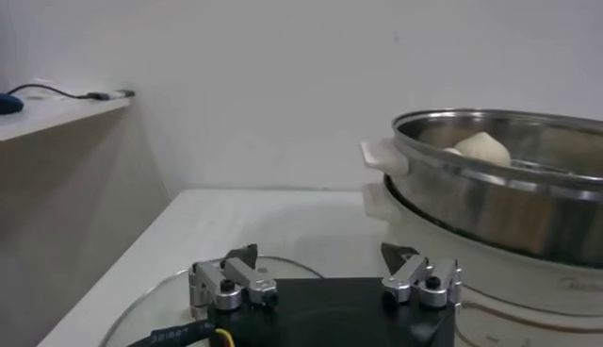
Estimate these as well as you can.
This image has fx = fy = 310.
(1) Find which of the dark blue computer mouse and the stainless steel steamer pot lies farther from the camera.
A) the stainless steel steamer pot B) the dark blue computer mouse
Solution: B
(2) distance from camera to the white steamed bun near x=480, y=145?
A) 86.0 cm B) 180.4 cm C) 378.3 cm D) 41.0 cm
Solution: D
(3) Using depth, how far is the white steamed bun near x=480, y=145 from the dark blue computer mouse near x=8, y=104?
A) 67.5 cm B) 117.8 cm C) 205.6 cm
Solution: A
